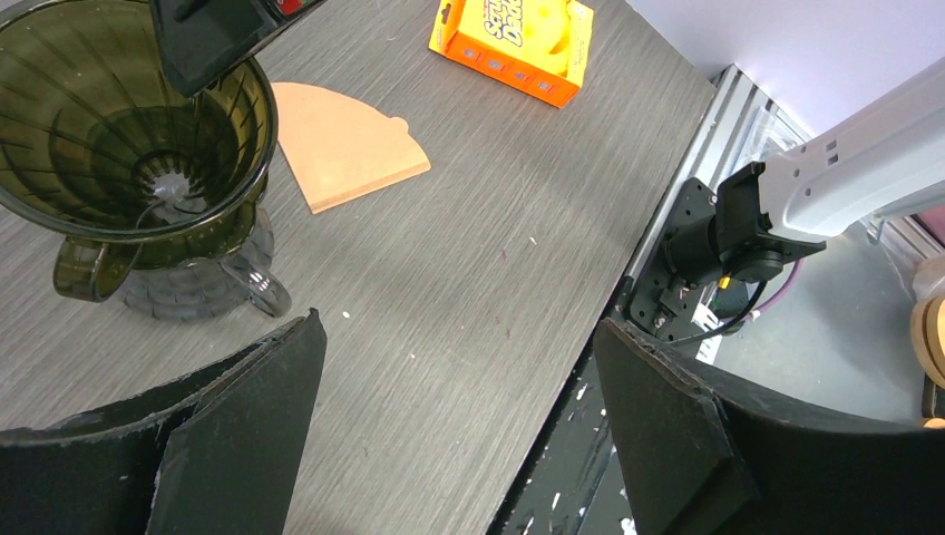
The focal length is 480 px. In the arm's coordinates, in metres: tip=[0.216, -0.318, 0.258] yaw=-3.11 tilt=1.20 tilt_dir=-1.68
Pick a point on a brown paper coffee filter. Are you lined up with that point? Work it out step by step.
Brown paper coffee filter: pixel (352, 153)
Spot straight below the gripper: (355, 382)
Gap right in the image ~ -0.019 m
Gap up in the image ~ 0.192 m
Image right, in the arm's axes = (cos(yaw), sin(yaw)) = (cos(-3.11), sin(-3.11)) = (-1.000, -0.032)
Image up, in the arm's axes = (-sin(yaw), cos(yaw)) = (0.032, -1.000)
Move = gap right * image right + gap up * image up = -0.019 * (-1.000, -0.032) + 0.192 * (0.032, -1.000) = (0.025, -0.191) m
Target = tip + move = (0.216, -0.318) + (0.025, -0.191) = (0.241, -0.509) m
Length of the move = sqrt(0.025**2 + (-0.191)**2) = 0.193 m
Lined up (within 0.02 m)? 0.193 >= 0.02, so no
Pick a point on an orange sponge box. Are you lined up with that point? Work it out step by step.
Orange sponge box: pixel (519, 39)
Spot straight below the gripper: (355, 382)
Gap right in the image ~ 0.122 m
Gap up in the image ~ 0.320 m
Image right, in the arm's axes = (cos(yaw), sin(yaw)) = (cos(-3.11), sin(-3.11)) = (-1.000, -0.032)
Image up, in the arm's axes = (-sin(yaw), cos(yaw)) = (0.032, -1.000)
Move = gap right * image right + gap up * image up = 0.122 * (-1.000, -0.032) + 0.320 * (0.032, -1.000) = (-0.112, -0.324) m
Target = tip + move = (0.216, -0.318) + (-0.112, -0.324) = (0.104, -0.642) m
Length of the move = sqrt((-0.112)**2 + (-0.324)**2) = 0.343 m
Lined up (within 0.02 m)? 0.343 >= 0.02, so no
